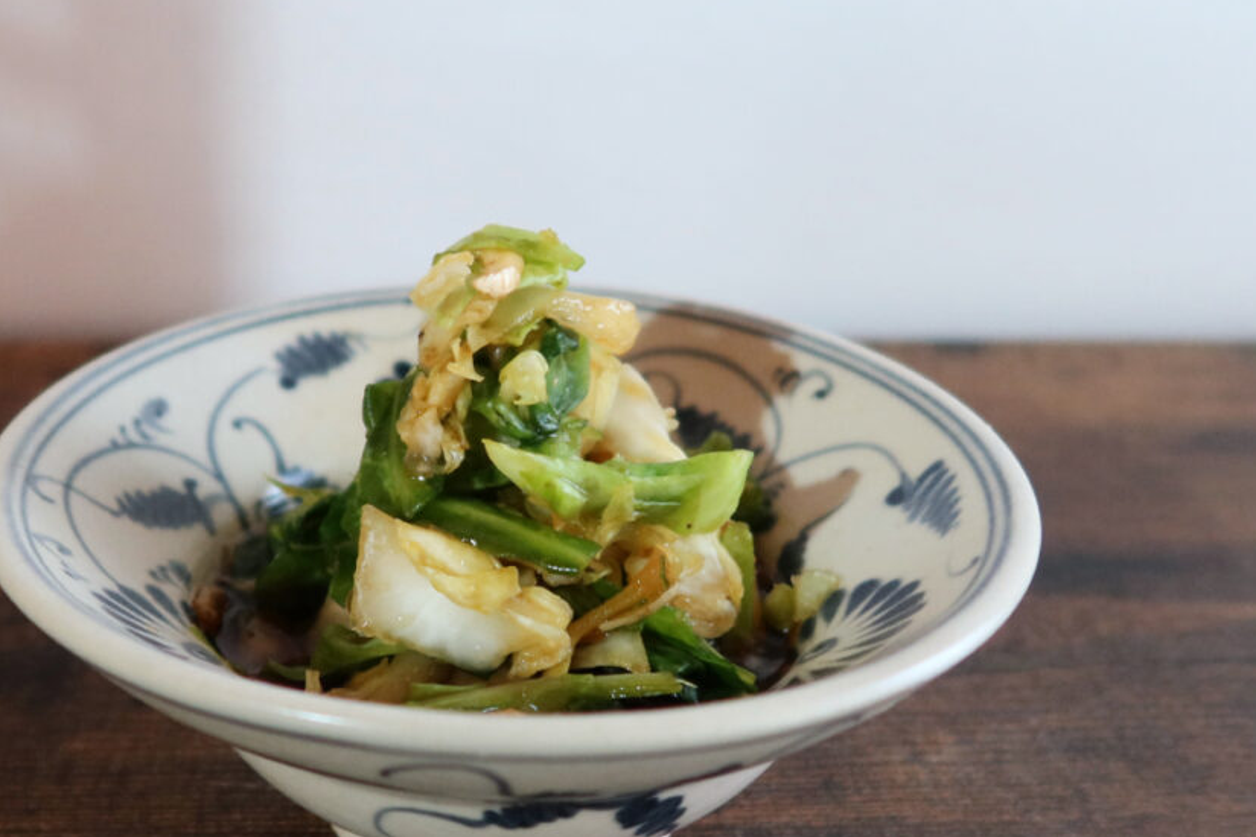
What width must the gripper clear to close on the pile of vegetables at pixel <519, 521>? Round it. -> My estimate is 9 cm.
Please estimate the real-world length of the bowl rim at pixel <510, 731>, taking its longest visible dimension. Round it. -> I make the bowl rim at pixel <510, 731> about 13 cm.
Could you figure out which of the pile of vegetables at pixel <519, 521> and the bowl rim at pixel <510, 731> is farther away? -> The pile of vegetables.
